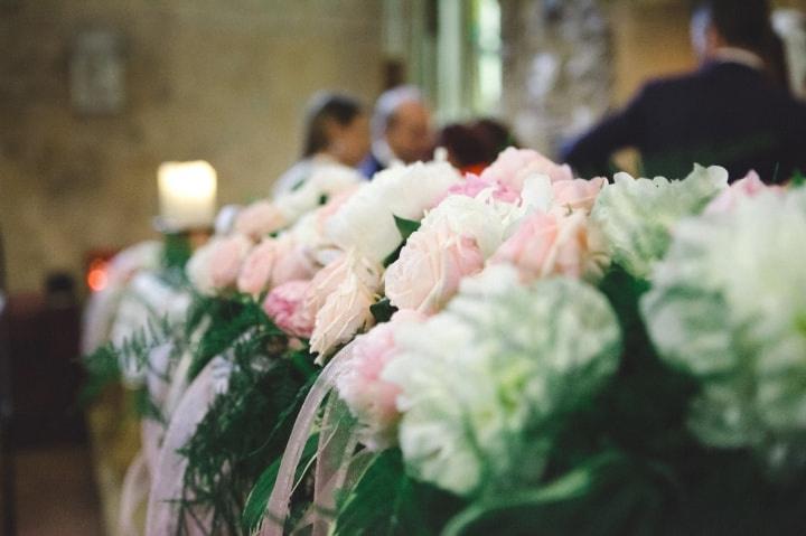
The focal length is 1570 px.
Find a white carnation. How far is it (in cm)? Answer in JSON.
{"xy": [497, 376], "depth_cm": 68.0}
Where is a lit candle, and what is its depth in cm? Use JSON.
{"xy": [187, 195], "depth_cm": 153.1}
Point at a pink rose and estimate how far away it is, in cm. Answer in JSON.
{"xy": [371, 383], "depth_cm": 71.5}
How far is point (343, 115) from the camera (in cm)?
200.4
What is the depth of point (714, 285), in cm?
65.8
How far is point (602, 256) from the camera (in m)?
0.720
